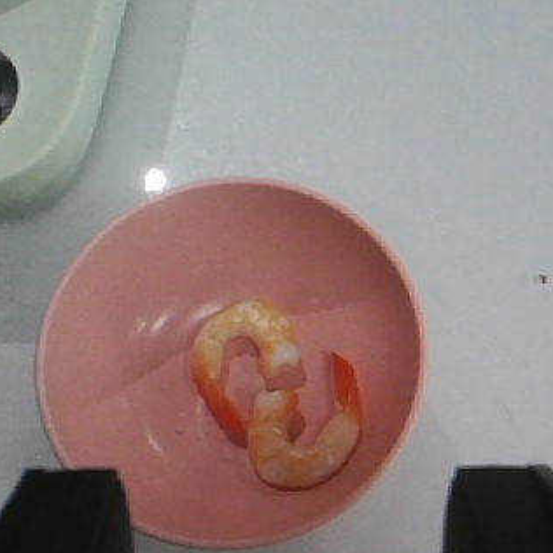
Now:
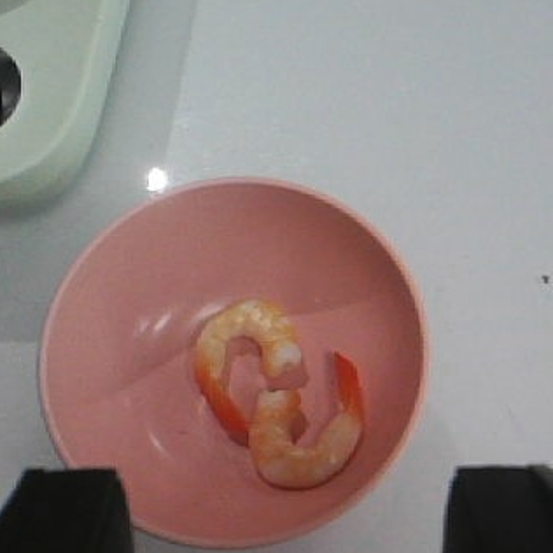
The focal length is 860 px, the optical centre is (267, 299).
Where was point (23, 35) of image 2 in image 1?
[21, 36]
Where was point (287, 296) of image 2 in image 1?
[285, 296]
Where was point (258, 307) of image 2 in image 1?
[255, 307]
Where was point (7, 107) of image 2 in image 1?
[5, 108]
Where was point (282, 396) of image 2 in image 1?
[280, 396]
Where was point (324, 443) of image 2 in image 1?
[322, 443]
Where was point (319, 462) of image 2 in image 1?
[317, 463]
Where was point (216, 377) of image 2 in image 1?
[213, 377]
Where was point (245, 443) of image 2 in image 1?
[243, 444]
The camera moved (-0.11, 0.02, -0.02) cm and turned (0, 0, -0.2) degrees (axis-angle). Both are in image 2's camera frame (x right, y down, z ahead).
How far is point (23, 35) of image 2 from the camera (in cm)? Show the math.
Match in image 1: (21, 36)
Lens distortion: small
Corrected for the turn = (21, 36) rotated by (0, 0, 0.2) degrees = (22, 35)
Disparity in x = 22 - 23 = -1 px, too small to triangulate
Depth ~ 35.6 cm
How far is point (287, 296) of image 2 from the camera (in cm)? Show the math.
Match in image 1: (285, 296)
Lens distortion: small
Corrected for the turn = (285, 296) rotated by (0, 0, 0.2) degrees = (285, 296)
Disparity in x = 285 - 287 = -2 px, too small to triangulate
Depth ~ 34.6 cm
